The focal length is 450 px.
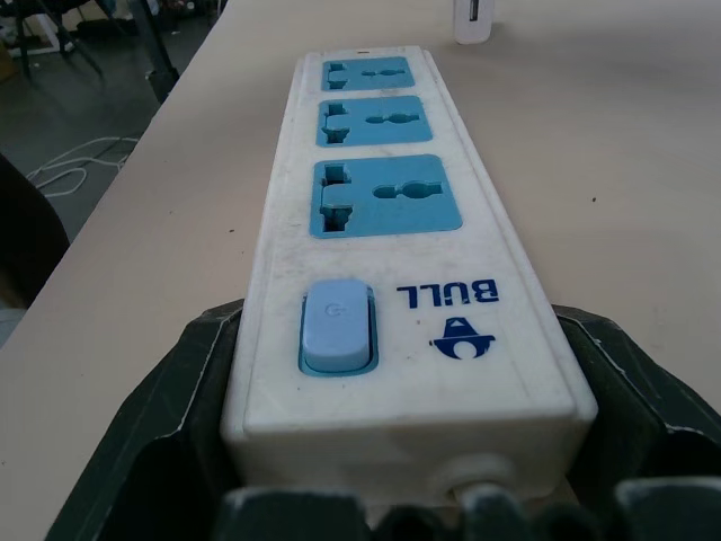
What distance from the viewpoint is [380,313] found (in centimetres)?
7.5

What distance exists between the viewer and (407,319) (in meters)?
0.074

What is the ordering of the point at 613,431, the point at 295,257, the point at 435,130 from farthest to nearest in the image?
the point at 435,130 > the point at 295,257 > the point at 613,431

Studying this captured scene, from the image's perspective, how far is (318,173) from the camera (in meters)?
0.114

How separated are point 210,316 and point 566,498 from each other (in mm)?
68

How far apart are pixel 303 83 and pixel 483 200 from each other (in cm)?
9.8

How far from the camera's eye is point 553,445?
6.5 cm

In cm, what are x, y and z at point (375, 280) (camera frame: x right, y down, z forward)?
(0.4, 0.2, 8.1)

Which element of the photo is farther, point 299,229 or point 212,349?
point 299,229

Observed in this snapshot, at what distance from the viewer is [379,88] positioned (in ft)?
0.510

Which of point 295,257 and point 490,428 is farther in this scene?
point 295,257

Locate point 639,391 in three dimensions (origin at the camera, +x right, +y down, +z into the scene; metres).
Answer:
(0.039, 0.017, 0.060)

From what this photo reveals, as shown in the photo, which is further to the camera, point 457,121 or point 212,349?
point 457,121

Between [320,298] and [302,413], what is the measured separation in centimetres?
2.0

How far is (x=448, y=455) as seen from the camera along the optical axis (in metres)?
0.066

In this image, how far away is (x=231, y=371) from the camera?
0.070 m

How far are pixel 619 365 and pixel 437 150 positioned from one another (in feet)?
0.239

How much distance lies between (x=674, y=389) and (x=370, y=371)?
4.2cm

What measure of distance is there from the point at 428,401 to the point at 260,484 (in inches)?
1.14

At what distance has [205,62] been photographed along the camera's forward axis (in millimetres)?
320

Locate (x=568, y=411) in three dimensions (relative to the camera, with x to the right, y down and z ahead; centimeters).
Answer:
(3.0, 2.0, 6.2)

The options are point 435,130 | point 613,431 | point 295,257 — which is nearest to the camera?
point 613,431

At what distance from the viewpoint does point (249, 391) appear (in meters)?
0.066
